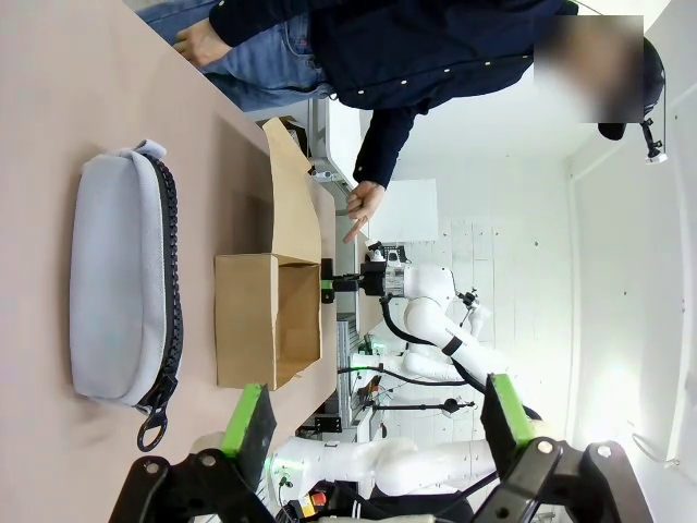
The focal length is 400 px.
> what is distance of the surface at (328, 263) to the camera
about 107.4 cm
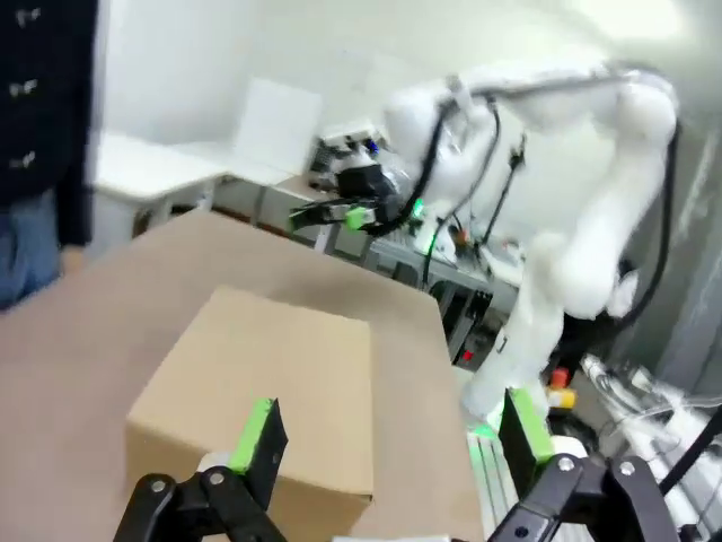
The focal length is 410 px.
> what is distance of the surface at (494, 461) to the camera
about 67.2 cm
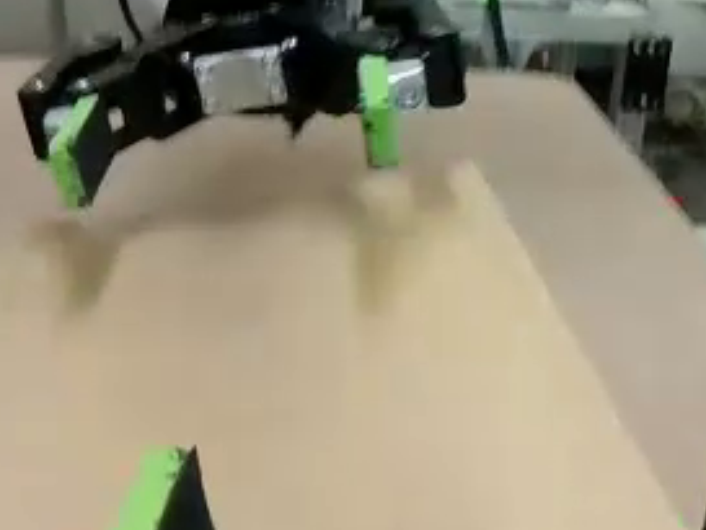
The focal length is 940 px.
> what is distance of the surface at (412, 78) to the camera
about 28.7 cm
